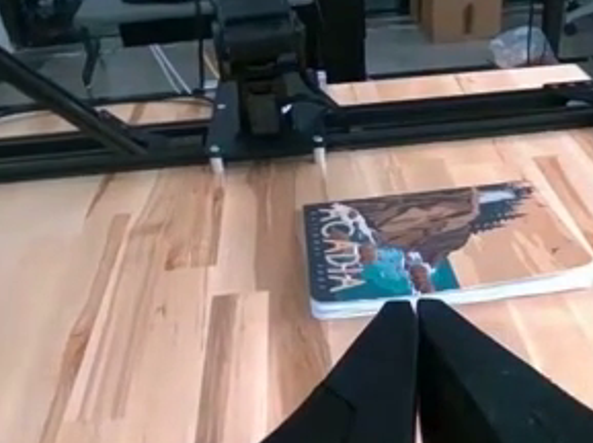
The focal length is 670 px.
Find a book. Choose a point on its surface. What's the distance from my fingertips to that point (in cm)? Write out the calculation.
Where the fingertips would meet: at (422, 324), depth ≈ 10.9 cm
Book: at (460, 245), depth ≈ 54.4 cm
Forward = object depth - fingertip depth = 54.4 - 10.9 = 43.5 cm
Right of the fingertips ≈ 7.3 cm
Down from the fingertips ≈ 1.0 cm
Straight-line distance = √(forward² + right² + down²) = √(43.5² + 7.3² + 1.0²) = 44.1 cm
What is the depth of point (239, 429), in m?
0.41
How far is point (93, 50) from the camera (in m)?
3.25
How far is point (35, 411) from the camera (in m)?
0.43
